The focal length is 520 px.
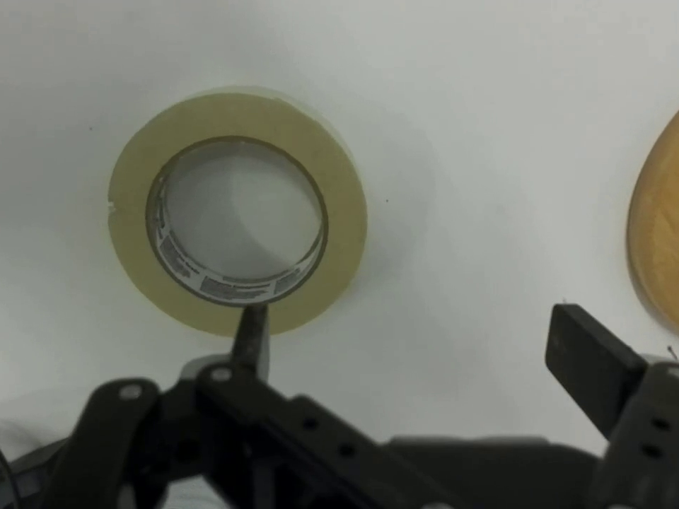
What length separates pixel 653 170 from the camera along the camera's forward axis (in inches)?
9.56

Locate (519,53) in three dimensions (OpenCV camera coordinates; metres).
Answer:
(0.075, -0.085, 0.225)

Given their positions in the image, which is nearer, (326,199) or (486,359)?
(326,199)

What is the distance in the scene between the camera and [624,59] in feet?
0.746

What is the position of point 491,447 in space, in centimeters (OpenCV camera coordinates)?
(2.8, 3.5, 9.7)

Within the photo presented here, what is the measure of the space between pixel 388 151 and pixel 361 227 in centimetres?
3.9

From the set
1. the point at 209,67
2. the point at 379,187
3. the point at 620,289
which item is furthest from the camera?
the point at 620,289

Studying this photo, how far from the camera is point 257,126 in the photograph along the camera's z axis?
8.11 inches

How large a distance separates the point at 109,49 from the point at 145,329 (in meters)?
0.143

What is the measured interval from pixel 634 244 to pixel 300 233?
16.1 cm

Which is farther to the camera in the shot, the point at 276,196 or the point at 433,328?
the point at 433,328

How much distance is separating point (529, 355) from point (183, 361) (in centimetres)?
19.1

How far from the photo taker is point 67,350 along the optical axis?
0.280m

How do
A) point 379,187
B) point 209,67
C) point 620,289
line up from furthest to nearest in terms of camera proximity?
1. point 620,289
2. point 379,187
3. point 209,67

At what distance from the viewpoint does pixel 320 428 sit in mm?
91

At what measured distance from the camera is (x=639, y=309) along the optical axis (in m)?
0.279

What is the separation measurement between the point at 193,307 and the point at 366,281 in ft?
0.288

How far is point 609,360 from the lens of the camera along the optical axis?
13.2 cm

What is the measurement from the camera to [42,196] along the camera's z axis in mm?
243

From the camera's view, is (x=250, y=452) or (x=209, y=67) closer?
(x=250, y=452)

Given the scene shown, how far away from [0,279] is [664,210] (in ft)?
1.067

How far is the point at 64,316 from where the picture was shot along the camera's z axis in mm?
271

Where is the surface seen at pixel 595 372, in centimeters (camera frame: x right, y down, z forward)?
(6.5, 3.0, 13.8)
